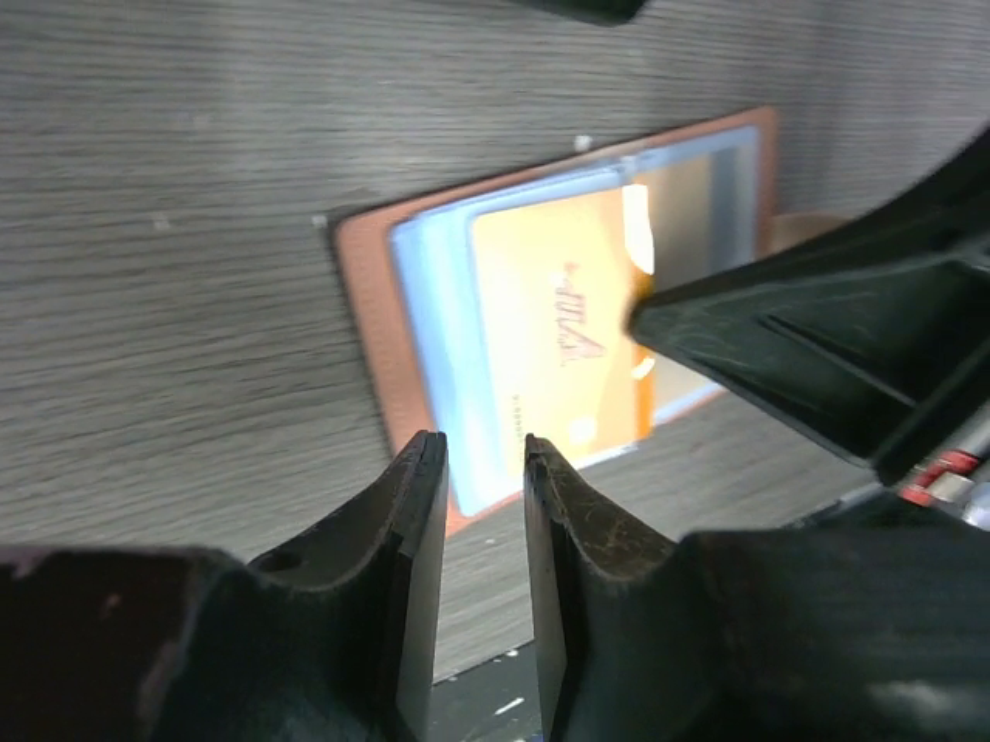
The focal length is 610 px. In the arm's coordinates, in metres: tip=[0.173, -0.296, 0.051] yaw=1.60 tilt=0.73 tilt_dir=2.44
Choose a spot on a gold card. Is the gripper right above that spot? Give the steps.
Gold card: pixel (554, 266)
Going straight down, the gripper lands at: (428, 405)
Gap right in the image ≈ 0.038 m
Gap up in the image ≈ 0.037 m
Image right, in the arm's axes = (cos(yaw), sin(yaw)) = (cos(1.60), sin(1.60)) = (-0.029, 1.000)
Image up, in the arm's axes = (-sin(yaw), cos(yaw)) = (-1.000, -0.029)
Move = gap right × image right + gap up × image up = 0.038 × (-0.029, 1.000) + 0.037 × (-1.000, -0.029) = (-0.038, 0.037) m
Target = tip + move = (0.173, -0.296) + (-0.038, 0.037) = (0.135, -0.259) m
Length of the move = √((-0.038)² + 0.037²) = 0.053 m
Lined up (within 0.02 m)? 0.053 ≥ 0.02, so no
